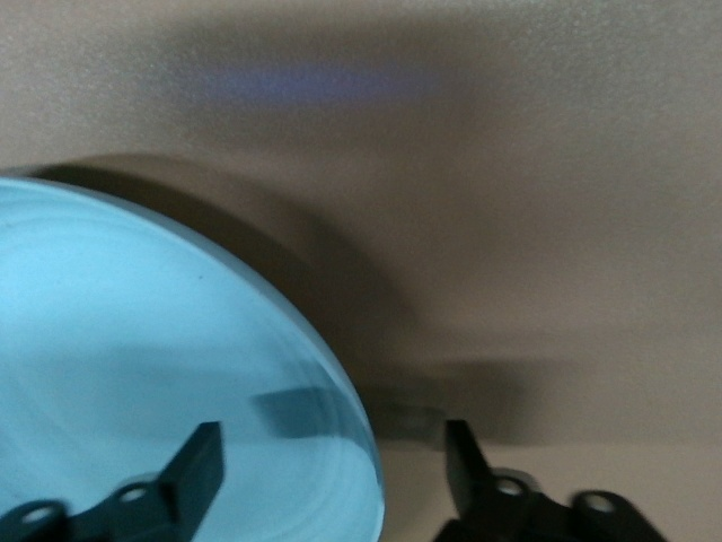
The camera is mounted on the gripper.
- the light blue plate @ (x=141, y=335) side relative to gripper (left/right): left
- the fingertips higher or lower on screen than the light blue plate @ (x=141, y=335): lower
